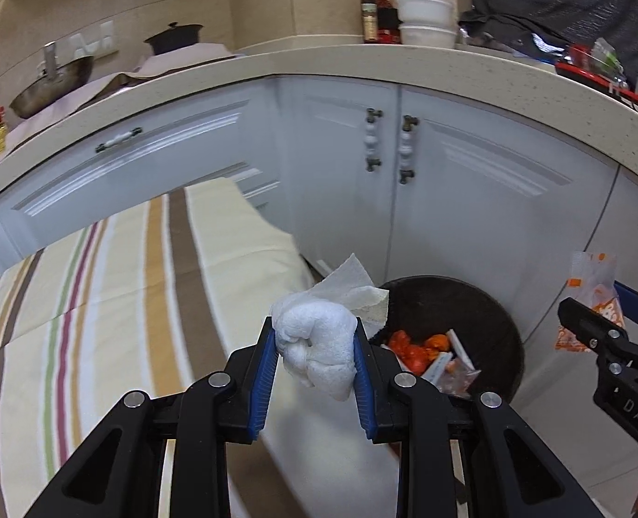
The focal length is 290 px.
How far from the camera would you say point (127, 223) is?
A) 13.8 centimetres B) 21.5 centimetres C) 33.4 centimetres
C

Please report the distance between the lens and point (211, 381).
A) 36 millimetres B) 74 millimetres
B

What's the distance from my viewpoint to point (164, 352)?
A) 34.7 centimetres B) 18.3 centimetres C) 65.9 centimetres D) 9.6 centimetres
B

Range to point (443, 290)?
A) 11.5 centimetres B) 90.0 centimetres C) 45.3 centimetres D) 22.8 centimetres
C

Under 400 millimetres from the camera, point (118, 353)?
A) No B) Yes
B

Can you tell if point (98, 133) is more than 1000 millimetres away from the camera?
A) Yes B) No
B

